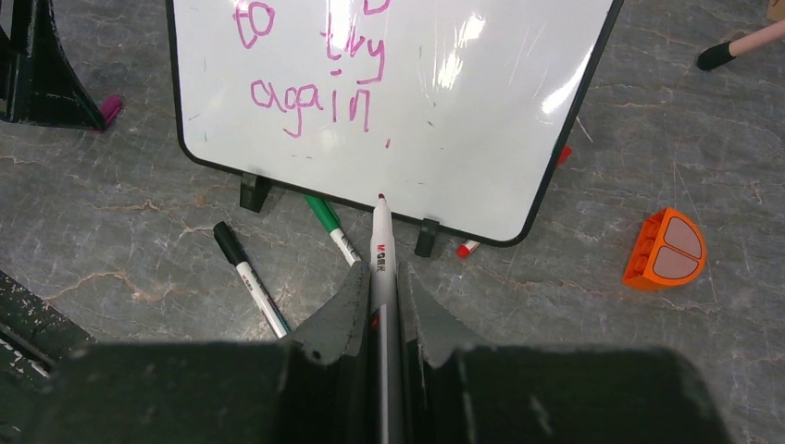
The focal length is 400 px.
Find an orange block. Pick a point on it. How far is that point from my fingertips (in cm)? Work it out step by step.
Where the fingertips would meet: at (387, 269), depth: about 14.9 cm
Orange block: at (666, 264), depth: about 29.9 cm
Ahead = object depth - fingertip depth = 29.9 - 14.9 = 15.0 cm
Right of the fingertips: about 20.9 cm
Down from the fingertips: about 1.4 cm
Straight-line distance = sqrt(ahead^2 + right^2 + down^2) = sqrt(15.0^2 + 20.9^2 + 1.4^2) = 25.8 cm
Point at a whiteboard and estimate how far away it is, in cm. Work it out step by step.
Location: (355, 99)
Opposite edges: (179, 121), (571, 121)
Size in pixels = 571 - 179 = 392 px
Real size: about 30.1 cm
Distance = focal length * real size / size in pixels = 400 * 30.1 / 392 = 30.7 cm
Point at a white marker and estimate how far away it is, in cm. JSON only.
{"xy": [385, 330], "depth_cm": 11.0}
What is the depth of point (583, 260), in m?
0.333
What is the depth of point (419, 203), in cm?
31.2
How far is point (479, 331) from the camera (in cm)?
31.6
